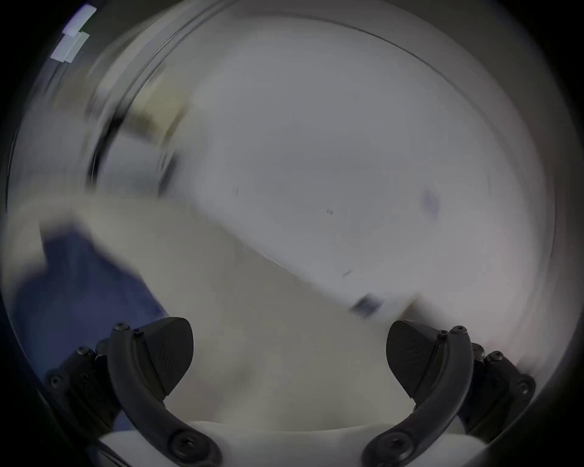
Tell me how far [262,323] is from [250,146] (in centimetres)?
110.3

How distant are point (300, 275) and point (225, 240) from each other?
50.6 cm

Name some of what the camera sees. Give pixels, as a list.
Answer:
- shirt (79,300)

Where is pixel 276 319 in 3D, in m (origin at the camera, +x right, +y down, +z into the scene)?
(-0.049, 0.272, 0.510)

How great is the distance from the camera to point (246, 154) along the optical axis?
1.102 meters

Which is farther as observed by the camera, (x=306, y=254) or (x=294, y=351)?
(x=306, y=254)

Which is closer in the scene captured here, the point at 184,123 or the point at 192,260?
the point at 192,260

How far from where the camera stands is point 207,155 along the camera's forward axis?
1.116 metres

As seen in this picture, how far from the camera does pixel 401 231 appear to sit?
1123 mm

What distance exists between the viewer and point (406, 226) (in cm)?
111.6

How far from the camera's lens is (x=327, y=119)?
1.036m

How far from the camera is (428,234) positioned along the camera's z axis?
1.113 m

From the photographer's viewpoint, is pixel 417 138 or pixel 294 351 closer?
pixel 294 351

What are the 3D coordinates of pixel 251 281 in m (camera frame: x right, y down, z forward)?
(-0.155, 0.181, 0.631)

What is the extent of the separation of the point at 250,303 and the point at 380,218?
1.021m

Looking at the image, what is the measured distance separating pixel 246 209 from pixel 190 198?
0.469 meters

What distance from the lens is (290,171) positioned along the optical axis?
3.624ft

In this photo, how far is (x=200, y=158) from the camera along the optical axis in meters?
1.122
